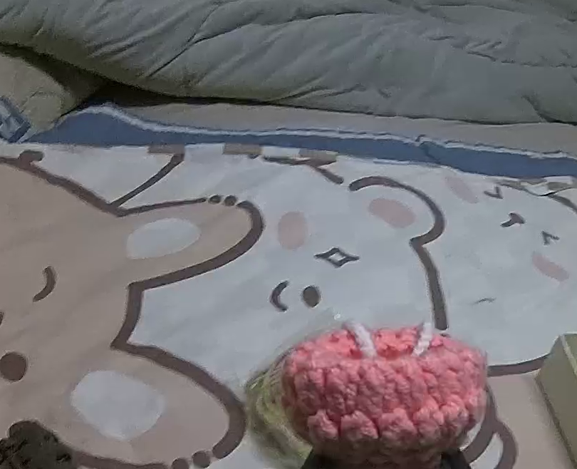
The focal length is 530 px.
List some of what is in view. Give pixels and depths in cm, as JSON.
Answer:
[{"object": "grey duvet", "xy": [354, 23], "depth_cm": 75.3}, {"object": "pink hat", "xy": [382, 405], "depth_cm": 11.4}, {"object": "blanket", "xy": [176, 266], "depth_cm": 44.2}]

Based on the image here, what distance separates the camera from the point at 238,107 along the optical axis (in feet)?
2.36

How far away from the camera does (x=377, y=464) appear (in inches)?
4.60

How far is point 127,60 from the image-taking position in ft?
2.13

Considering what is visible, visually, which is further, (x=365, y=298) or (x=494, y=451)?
(x=365, y=298)

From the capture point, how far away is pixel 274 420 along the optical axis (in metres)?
0.30

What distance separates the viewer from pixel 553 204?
1.917ft

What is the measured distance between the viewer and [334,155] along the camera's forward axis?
1.895ft

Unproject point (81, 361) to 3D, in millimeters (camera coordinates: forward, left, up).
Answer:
(360, 154, -85)

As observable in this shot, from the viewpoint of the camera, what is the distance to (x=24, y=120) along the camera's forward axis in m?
0.57

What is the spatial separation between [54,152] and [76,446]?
0.32m

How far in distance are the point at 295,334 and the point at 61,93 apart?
1.632ft

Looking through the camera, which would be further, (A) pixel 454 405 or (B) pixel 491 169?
(B) pixel 491 169

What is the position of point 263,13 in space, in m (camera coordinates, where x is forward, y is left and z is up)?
(0.719, 0.047, 0.317)

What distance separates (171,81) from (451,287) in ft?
1.52

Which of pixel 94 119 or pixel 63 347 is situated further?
pixel 94 119

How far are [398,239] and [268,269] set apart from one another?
0.13 meters

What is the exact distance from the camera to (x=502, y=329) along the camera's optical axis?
1.370 feet
